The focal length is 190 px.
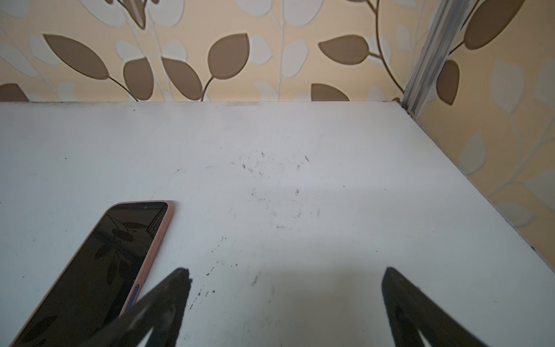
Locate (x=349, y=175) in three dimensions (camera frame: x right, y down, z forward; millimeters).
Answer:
(94, 8, 282)

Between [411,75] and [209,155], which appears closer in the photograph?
[209,155]

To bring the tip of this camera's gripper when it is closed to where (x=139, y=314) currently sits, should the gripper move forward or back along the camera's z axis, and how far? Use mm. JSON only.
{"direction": "back", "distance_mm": 29}

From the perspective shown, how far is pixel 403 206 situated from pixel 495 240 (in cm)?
9.0

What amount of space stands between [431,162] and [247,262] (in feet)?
0.990

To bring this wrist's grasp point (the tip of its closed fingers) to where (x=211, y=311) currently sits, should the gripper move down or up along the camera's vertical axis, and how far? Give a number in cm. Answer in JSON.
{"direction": "down", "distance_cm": 6.3}

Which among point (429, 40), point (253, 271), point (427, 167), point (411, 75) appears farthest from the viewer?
point (411, 75)

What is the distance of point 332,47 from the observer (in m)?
0.419

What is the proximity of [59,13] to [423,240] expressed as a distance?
71.7cm

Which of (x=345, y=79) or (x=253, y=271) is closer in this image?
(x=253, y=271)

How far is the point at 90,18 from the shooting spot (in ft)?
1.278

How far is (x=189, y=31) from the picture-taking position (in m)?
0.402

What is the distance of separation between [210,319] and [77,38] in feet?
1.922

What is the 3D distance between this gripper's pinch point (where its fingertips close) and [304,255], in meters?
0.110

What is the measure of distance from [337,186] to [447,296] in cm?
14.5

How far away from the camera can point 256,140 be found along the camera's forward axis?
1.124 ft

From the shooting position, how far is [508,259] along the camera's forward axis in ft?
0.641

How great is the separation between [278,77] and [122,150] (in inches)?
13.28

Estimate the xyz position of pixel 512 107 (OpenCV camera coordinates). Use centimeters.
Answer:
(33.2, -8.4, 28.3)

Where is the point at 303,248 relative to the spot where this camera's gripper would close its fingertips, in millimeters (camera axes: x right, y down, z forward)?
(20, 27, 109)

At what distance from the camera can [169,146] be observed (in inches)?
13.06

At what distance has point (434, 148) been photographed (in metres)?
0.326

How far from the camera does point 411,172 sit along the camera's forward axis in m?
0.286

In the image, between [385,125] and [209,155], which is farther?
[385,125]

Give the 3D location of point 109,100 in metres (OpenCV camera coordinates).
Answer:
(-0.444, -0.163, 0.493)

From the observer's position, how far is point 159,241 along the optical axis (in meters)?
0.208

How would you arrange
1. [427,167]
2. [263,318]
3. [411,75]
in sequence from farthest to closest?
1. [411,75]
2. [427,167]
3. [263,318]
